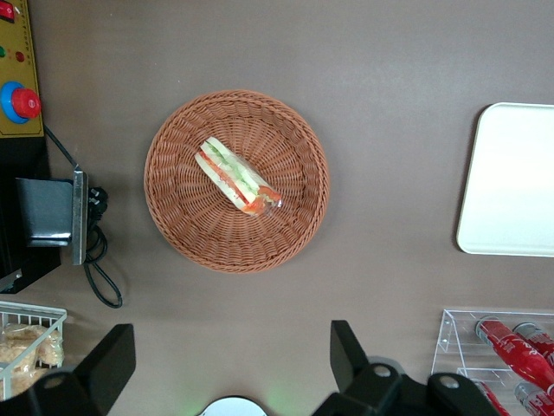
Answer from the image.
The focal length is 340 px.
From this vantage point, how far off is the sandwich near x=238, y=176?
Approx. 47.9 centimetres
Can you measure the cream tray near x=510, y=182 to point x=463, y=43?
Approx. 24.9 centimetres
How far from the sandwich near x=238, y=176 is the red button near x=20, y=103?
Approx. 32.4 centimetres
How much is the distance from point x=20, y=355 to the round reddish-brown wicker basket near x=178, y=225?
Approx. 31.5 centimetres
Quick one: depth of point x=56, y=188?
Approx. 50.0 centimetres
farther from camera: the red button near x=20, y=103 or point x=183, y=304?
Point x=183, y=304
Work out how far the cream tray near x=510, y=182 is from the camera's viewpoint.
Approx. 58.6 centimetres
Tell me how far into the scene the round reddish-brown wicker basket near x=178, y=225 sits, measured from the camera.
Approx. 56.8 centimetres
